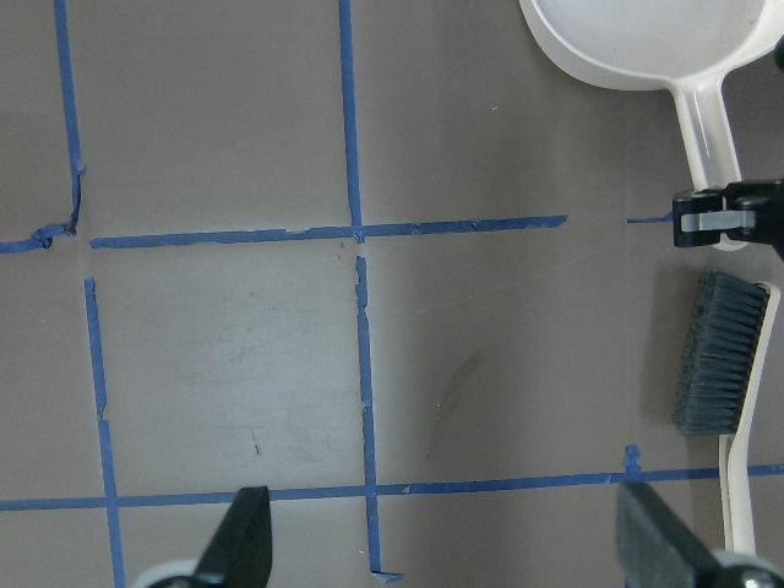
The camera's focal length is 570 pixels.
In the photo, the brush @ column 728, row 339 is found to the right of the gripper.
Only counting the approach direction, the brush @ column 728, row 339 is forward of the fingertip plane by 0.341 meters.
